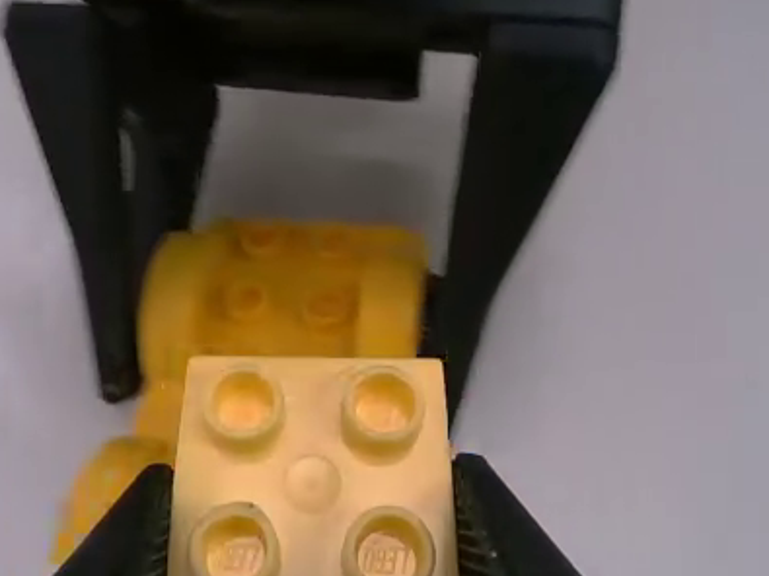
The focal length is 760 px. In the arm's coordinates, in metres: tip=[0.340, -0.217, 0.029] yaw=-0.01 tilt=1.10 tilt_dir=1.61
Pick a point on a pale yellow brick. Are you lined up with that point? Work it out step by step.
Pale yellow brick: at (312, 485)
Where the gripper would land if lowered vertically: (312, 504)
Error right in the picture ≈ 0.000 m
Error up in the picture ≈ 0.001 m
Picture right, in the arm's axes = (cos(yaw), sin(yaw)) = (cos(-0.01), sin(-0.01)) = (1.000, -0.010)
Picture up, in the arm's axes = (-sin(yaw), cos(yaw)) = (0.010, 1.000)
Move = error right × picture right + error up × picture up = 0.000 × (1.000, -0.010) + 0.001 × (0.010, 1.000) = (0.000, 0.001) m
New position = tip + move = (0.340, -0.217) + (0.000, 0.001) = (0.340, -0.216) m
Distance to move = √(0.000² + 0.001²) = 0.001 m
Lined up (within 0.02 m)? 0.001 < 0.02, so yes
